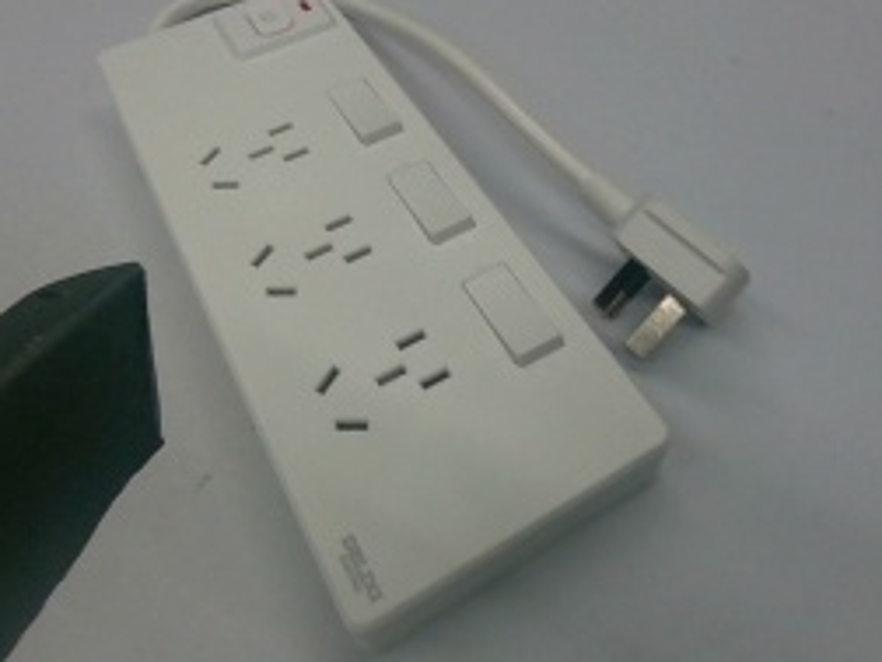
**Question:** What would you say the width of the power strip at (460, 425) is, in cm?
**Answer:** ~8.3 centimeters

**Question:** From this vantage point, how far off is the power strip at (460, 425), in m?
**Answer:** ~0.179 meters

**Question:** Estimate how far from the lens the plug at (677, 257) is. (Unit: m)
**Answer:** ~0.203 meters

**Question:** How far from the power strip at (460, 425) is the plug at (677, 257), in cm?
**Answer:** ~7.4 centimeters

